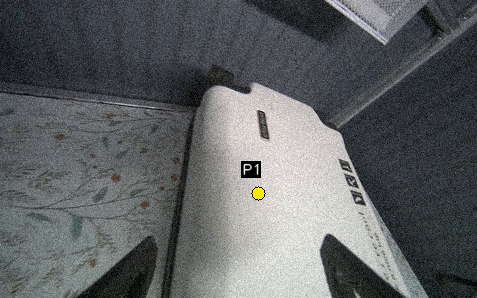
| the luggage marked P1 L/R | Right. |
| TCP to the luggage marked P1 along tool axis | 0.089 metres. |
